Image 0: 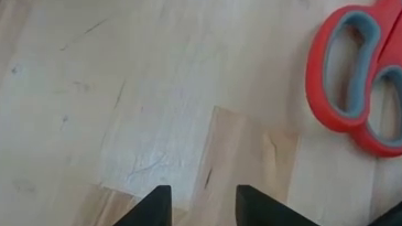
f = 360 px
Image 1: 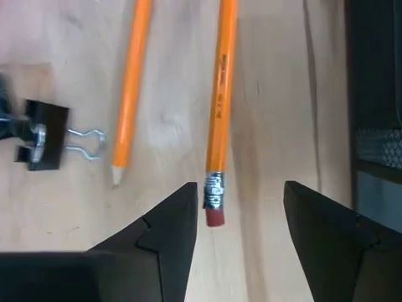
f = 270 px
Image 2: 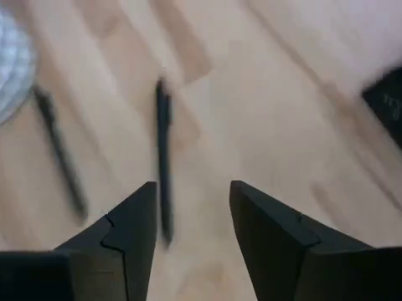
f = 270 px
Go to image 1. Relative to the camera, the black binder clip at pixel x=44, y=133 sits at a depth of 135 millimeters.
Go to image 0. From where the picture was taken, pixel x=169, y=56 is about 162 millimeters away.
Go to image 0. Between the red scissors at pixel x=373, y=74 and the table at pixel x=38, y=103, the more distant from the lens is the red scissors.
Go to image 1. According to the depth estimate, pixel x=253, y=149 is 142 millimeters from the camera.
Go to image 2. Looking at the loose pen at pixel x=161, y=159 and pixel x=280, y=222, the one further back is the loose pen at pixel x=161, y=159.
